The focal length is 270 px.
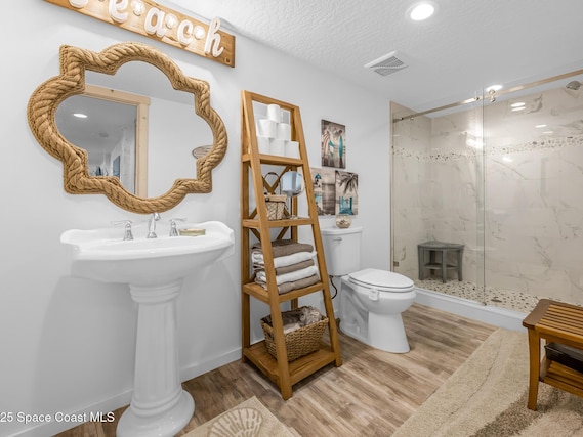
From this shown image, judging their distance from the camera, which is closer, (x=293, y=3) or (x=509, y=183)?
(x=293, y=3)

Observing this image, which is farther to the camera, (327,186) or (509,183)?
(509,183)

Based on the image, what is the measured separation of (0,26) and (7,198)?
715 mm

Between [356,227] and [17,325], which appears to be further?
[356,227]

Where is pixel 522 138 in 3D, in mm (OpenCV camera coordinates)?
(2320, -803, 2594)

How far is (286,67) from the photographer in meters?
2.00

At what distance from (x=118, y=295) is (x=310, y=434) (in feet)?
3.82

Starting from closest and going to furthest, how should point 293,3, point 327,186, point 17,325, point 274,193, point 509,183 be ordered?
point 17,325, point 293,3, point 274,193, point 327,186, point 509,183

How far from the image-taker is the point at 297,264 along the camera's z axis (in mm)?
1670

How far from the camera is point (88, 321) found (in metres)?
1.36

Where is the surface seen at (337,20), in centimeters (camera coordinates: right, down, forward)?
(29, -122, 164)

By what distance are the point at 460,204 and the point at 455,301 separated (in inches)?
46.7

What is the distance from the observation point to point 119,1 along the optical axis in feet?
4.49

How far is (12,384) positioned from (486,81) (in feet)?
12.3

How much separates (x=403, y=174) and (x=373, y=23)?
1669 millimetres

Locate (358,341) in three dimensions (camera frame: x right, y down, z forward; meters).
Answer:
(0.52, 0.94, 2.04)

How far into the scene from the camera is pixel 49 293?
4.19 ft

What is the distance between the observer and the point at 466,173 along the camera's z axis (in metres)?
2.93

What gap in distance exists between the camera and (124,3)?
4.51 ft

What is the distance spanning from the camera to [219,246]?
3.98ft

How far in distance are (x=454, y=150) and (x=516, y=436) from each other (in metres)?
2.70

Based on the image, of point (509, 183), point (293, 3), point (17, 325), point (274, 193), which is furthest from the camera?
point (509, 183)

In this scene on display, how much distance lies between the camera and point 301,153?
179 cm
